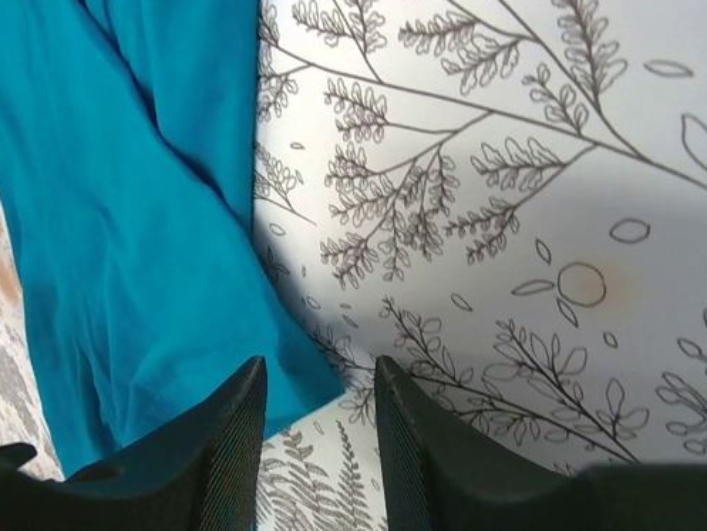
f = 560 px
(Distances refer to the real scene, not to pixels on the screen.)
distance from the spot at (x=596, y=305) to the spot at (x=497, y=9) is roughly 5.7 cm
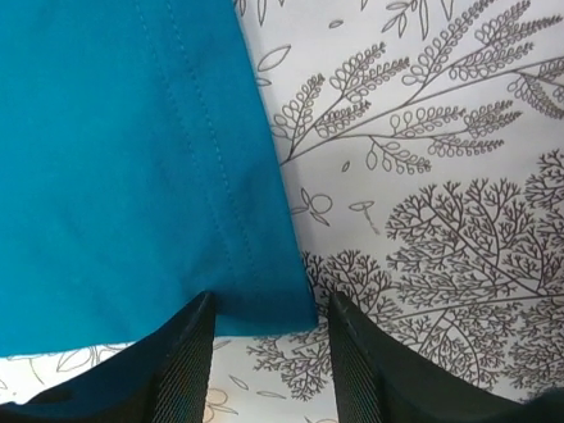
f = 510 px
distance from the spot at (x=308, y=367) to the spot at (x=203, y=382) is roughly 5.1 cm
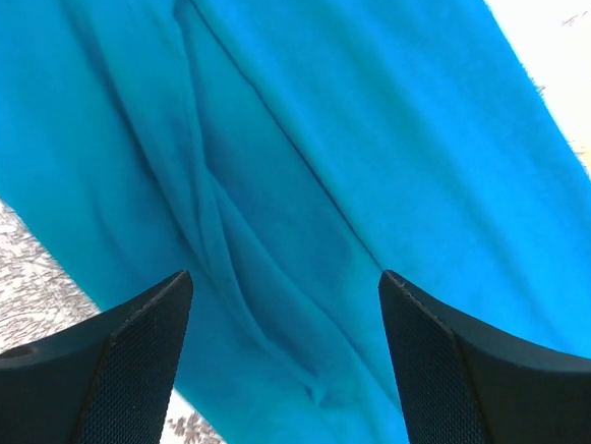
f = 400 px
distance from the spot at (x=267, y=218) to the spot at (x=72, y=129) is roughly 8.1 cm
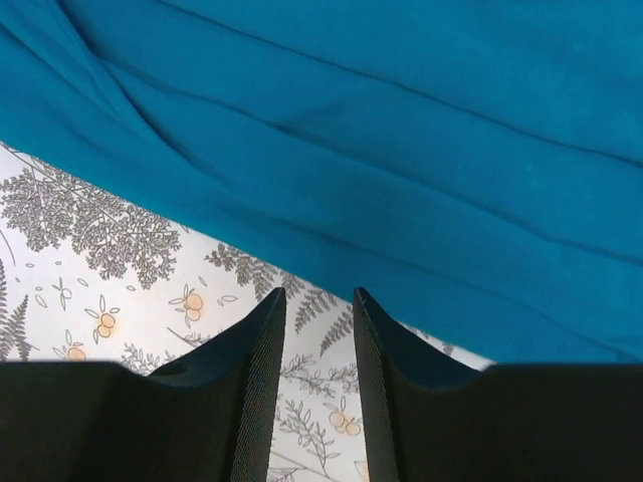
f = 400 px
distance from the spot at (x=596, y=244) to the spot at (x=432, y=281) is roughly 7.5 cm
